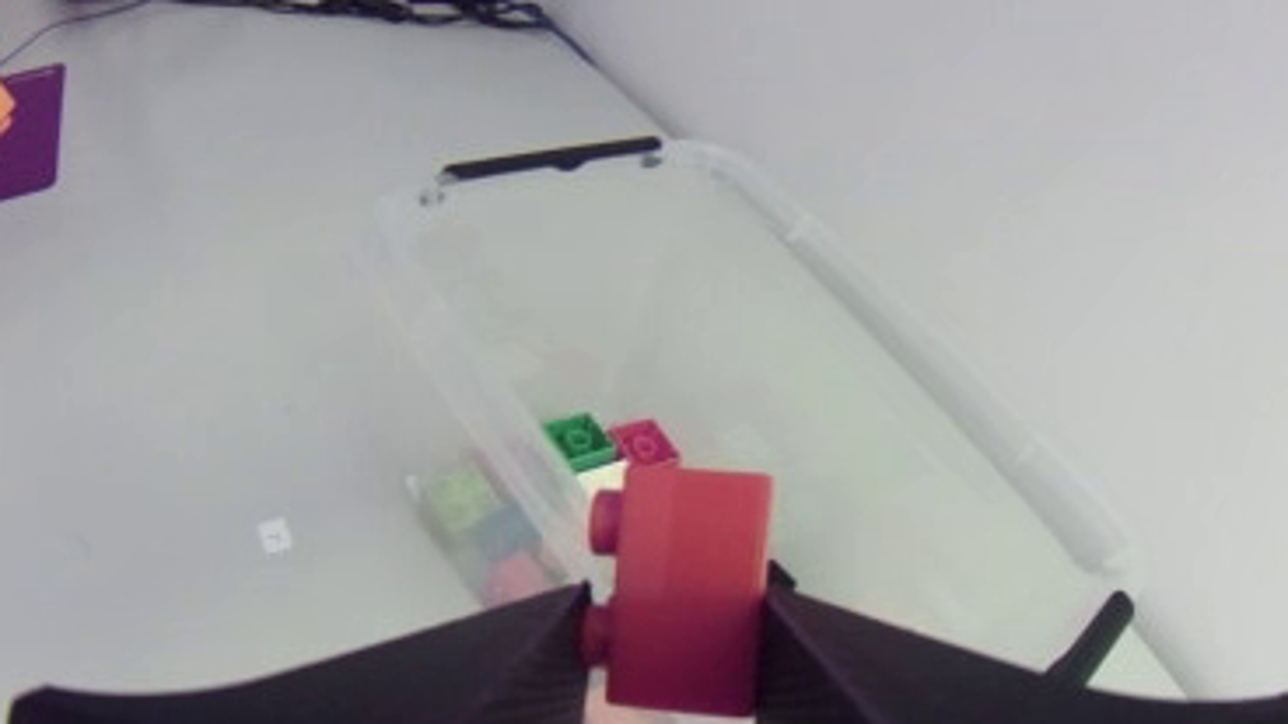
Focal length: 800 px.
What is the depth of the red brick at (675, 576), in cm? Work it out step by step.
Physical size ≈ 3.1 cm
Opposite edges: (667, 708), (682, 471)
Size in pixels = √((682 - 667)² + (708 - 471)²) = 237 px
Depth = focal length × physical size / size in pixels = 800 × 3.1 / 237 = 10.5 cm
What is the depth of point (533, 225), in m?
0.34
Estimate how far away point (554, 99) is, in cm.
74.8
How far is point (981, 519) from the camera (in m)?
0.31
